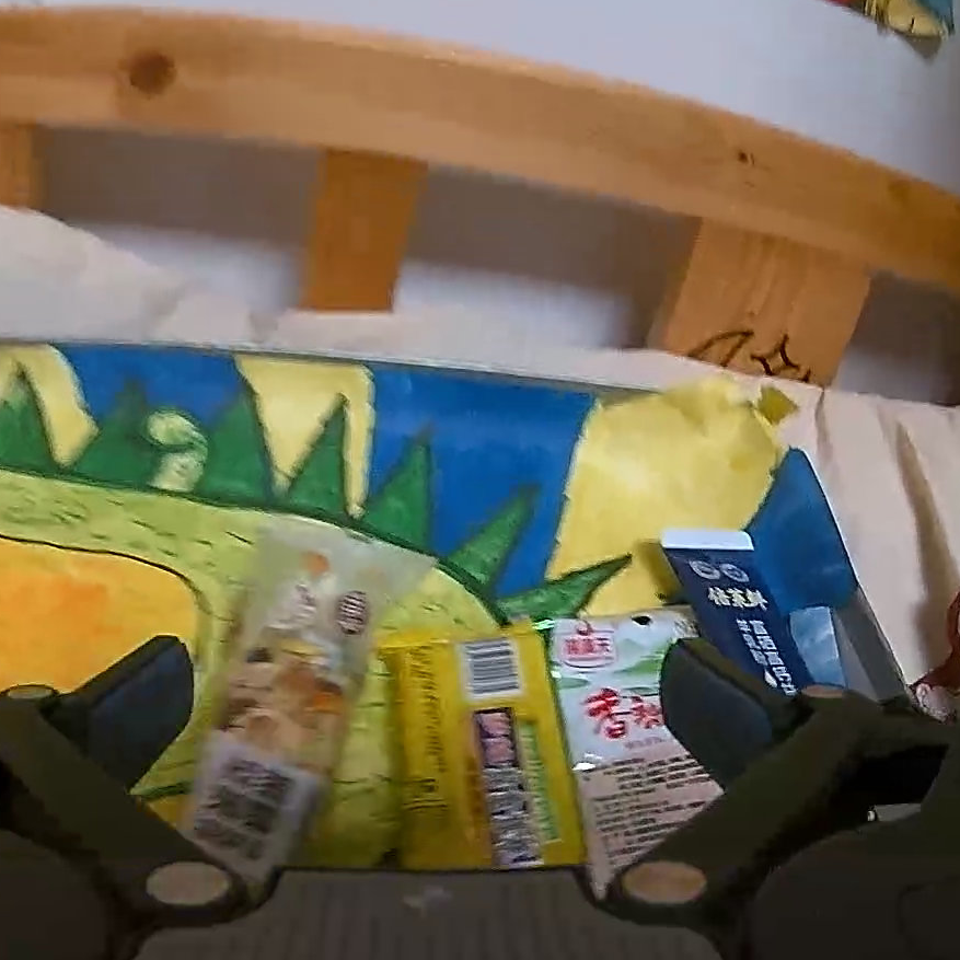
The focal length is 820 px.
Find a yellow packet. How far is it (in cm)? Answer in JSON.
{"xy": [485, 771], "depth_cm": 21.8}
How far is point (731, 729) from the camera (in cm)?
11.1
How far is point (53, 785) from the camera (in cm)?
7.2
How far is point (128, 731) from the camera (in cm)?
11.2
